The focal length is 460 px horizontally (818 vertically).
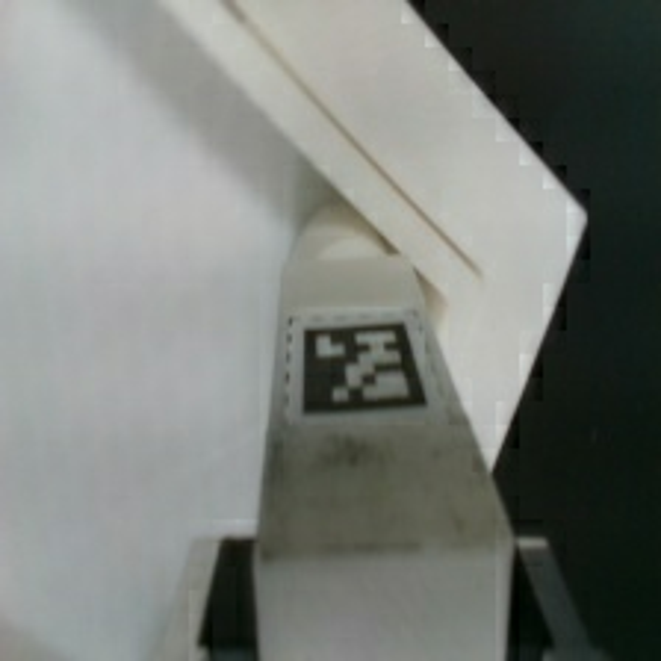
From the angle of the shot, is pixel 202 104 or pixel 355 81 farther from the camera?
pixel 202 104

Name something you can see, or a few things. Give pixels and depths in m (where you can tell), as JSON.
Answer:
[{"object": "panel", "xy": [470, 175], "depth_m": 0.116}, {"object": "leg", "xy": [370, 414]}]

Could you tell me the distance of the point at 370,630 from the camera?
0.061 meters

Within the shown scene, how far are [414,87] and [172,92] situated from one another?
68 mm

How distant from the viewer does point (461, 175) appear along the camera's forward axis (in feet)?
0.379

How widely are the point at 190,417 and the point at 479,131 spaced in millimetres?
99

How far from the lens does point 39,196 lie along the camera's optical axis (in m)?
0.133

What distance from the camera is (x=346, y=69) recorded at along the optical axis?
4.28 inches

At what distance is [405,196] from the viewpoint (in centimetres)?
11.5

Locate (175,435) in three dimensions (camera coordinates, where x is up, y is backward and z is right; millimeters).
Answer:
(-20, -150, -51)

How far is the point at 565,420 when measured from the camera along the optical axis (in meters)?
0.163

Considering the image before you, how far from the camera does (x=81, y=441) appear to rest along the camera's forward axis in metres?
0.147

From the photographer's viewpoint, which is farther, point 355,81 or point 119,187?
point 119,187

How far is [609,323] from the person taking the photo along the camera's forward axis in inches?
6.22

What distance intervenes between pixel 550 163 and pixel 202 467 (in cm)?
12.4

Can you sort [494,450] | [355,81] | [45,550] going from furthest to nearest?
[45,550]
[494,450]
[355,81]

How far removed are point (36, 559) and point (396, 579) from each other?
0.143m

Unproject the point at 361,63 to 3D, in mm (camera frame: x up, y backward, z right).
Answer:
(34, -109, 6)
